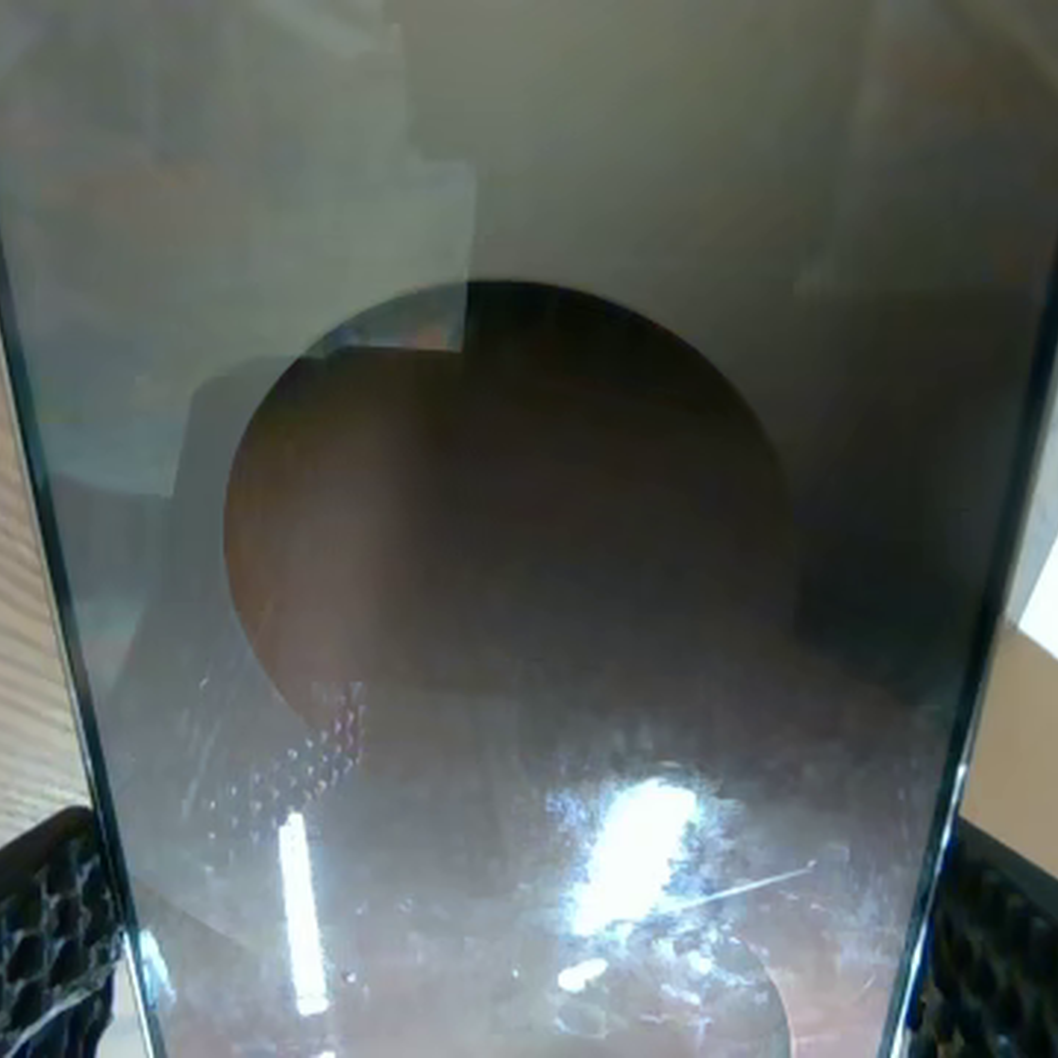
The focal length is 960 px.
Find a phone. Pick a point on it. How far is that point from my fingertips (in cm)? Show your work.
Where the fingertips would meet: at (509, 867), depth ≈ 9.5 cm
Phone: at (533, 298), depth ≈ 7.1 cm
Forward = object depth − fingertip depth = 7.1 − 9.5 = -2.4 cm
Right of the fingertips ≈ 0.2 cm
Down from the fingertips ≈ -5.1 cm
Distance = √(forward² + right² + down²) = √((-2.4)² + 0.2² + (-5.1)²) = 5.6 cm
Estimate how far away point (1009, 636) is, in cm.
91.9
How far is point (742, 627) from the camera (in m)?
0.080
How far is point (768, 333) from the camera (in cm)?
7.1
